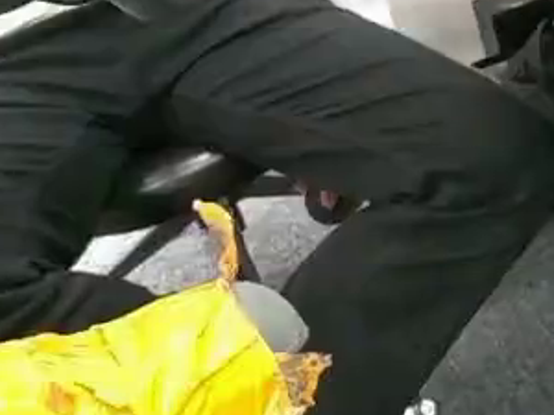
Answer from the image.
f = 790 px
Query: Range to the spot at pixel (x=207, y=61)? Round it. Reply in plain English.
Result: Looking through the camera, the spot at pixel (x=207, y=61) is about 75 cm away.
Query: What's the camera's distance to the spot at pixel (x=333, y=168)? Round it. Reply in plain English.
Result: The spot at pixel (x=333, y=168) is at a depth of 70 cm.
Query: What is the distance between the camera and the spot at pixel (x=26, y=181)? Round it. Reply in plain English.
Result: The spot at pixel (x=26, y=181) is at a depth of 69 cm.
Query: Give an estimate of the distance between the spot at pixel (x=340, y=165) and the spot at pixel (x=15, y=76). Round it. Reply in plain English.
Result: From the spot at pixel (x=340, y=165) to the spot at pixel (x=15, y=76) it is 32 cm.
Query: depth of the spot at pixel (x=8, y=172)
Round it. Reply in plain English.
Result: Relative to the camera, the spot at pixel (x=8, y=172) sits at a depth of 69 cm.
